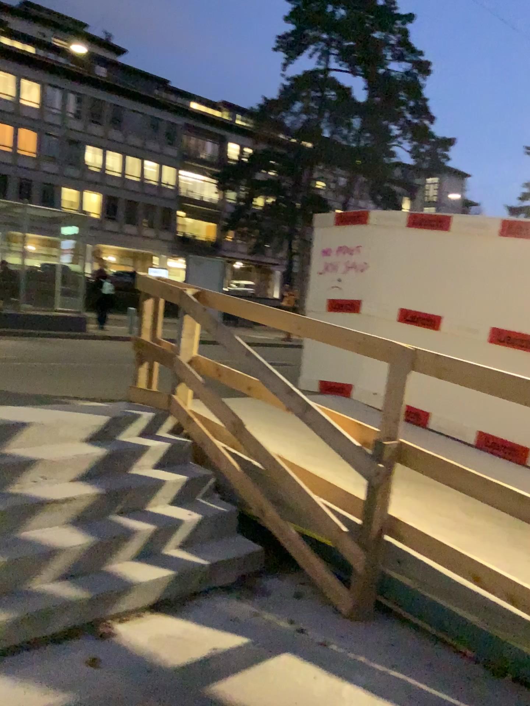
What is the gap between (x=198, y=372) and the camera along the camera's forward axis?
432cm

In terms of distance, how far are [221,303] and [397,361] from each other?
1551mm

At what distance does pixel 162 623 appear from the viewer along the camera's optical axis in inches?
117

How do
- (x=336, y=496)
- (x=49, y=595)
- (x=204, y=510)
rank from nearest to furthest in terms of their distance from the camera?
(x=49, y=595) → (x=336, y=496) → (x=204, y=510)

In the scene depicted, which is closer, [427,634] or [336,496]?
[427,634]

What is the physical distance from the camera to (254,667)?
2.72 metres

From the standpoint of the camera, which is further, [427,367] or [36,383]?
[36,383]

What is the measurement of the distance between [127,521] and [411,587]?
167 cm

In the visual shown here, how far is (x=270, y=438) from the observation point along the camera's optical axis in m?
3.83

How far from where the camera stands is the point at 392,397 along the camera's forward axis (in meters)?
3.16

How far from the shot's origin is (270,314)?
12.6ft

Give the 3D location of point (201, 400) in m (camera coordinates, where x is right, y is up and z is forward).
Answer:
(-0.46, -0.40, 4.29)

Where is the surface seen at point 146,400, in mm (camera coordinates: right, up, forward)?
(-938, -436, 4660)

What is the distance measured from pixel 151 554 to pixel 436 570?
159 centimetres

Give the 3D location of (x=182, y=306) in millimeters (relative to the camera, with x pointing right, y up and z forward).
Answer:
(-608, 291, 4348)

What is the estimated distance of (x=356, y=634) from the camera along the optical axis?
3041 millimetres

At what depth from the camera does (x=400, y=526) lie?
3270mm

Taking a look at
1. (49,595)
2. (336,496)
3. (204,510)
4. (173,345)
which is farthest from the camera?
(173,345)

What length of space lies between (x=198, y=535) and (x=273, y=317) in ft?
4.84

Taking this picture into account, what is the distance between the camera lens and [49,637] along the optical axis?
2.74 metres

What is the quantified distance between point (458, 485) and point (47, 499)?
2.30 meters

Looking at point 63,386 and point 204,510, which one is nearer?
point 204,510

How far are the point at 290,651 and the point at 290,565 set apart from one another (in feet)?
2.87
